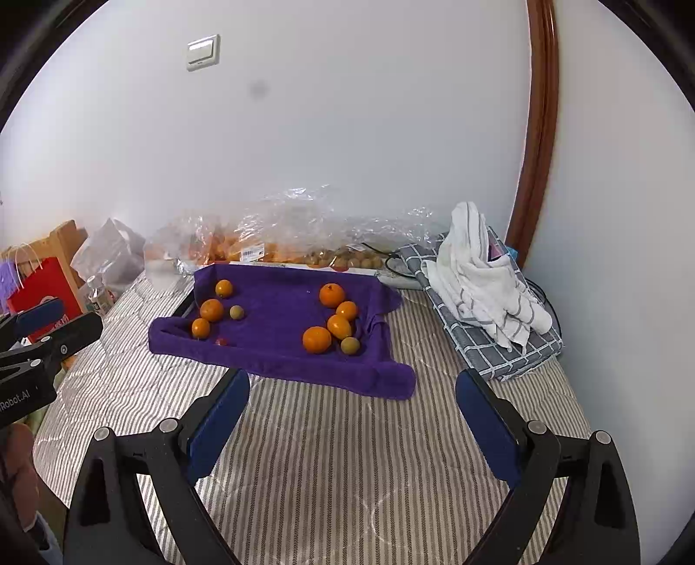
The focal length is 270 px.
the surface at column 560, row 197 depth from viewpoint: 43.5 cm
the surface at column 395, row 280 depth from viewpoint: 49.4 cm
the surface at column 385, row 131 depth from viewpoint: 48.8 cm
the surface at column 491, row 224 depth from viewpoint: 60.6 cm
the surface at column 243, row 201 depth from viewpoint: 57.2 cm
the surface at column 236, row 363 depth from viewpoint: 32.6 cm
